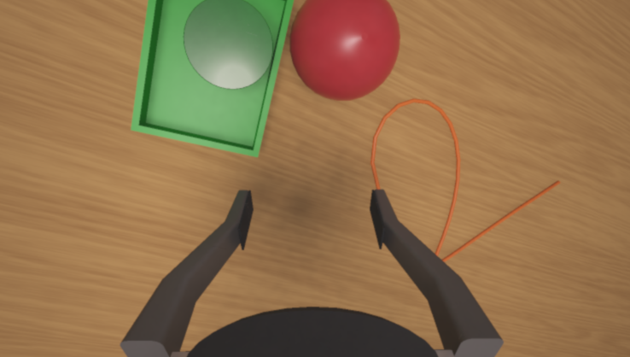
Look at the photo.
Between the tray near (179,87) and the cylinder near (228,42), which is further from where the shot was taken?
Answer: the tray
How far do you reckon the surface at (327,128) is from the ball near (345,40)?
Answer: about 0.085 m
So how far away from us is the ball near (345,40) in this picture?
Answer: about 0.158 m
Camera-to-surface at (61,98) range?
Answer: about 0.191 m
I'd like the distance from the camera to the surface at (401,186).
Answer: about 0.265 m
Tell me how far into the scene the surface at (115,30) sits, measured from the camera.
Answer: about 0.188 m
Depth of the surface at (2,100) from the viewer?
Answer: about 0.184 m
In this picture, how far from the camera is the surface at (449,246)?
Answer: about 0.295 m
